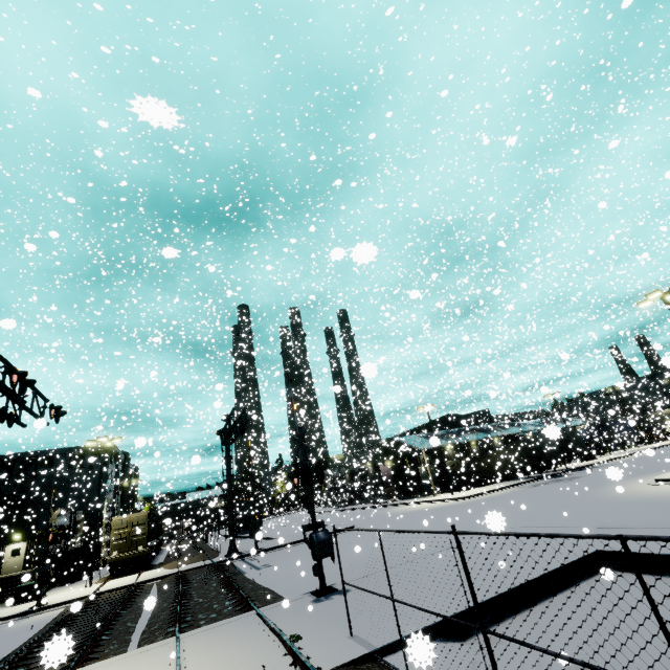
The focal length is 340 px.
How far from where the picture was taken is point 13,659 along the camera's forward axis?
10.1 metres

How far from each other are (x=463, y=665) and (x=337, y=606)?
173 inches

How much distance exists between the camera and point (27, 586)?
71.4 feet

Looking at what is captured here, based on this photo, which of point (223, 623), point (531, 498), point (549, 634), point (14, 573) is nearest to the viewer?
point (549, 634)

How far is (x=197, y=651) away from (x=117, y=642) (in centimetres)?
498

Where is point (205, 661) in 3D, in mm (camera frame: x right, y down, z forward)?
(-2778, 7008, 7199)

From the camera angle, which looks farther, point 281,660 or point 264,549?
point 264,549

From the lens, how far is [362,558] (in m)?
15.5

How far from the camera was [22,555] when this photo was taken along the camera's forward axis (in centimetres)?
3200

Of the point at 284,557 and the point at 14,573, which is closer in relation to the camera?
the point at 284,557

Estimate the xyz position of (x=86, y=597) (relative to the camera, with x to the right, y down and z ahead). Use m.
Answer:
(-14.43, 15.22, 19.44)

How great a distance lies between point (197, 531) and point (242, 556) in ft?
200

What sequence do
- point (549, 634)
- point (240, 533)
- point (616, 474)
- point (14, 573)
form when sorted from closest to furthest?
point (616, 474), point (549, 634), point (14, 573), point (240, 533)

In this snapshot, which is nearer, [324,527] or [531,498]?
[324,527]

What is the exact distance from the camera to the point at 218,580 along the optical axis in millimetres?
16859

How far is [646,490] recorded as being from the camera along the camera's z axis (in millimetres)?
17859

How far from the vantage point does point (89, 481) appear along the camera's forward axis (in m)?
49.1

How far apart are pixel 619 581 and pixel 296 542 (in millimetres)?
21434

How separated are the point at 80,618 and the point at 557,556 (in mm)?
19171

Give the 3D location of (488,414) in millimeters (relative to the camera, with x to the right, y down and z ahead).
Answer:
(26124, 13463, 57062)

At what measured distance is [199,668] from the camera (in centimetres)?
692

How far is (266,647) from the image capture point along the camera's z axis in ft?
23.8

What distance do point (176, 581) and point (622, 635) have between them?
21.0m
